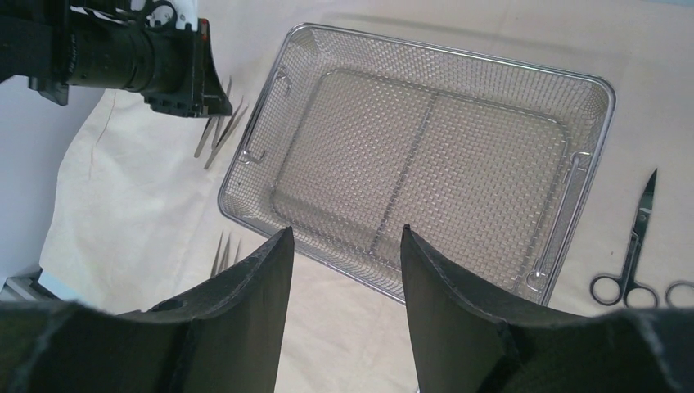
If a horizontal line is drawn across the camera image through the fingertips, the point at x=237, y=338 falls below it.
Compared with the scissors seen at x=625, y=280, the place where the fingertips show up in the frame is higher.
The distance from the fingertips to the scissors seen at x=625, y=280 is 31.4 cm.
